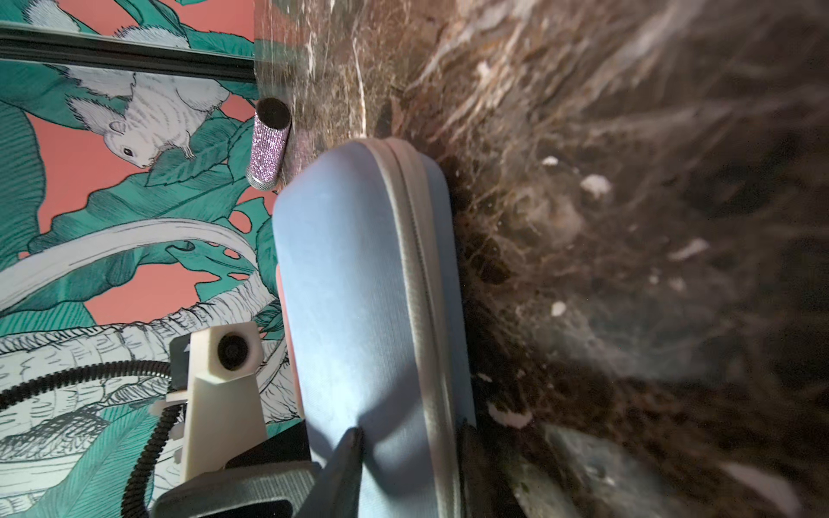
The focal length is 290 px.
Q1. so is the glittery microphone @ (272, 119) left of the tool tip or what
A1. Yes.

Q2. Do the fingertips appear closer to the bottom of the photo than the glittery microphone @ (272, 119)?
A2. Yes.

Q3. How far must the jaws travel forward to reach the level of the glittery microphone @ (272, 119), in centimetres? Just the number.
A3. 29.5

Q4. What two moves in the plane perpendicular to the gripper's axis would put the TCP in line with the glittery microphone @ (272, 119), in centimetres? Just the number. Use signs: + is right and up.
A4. -15.8, 8.0

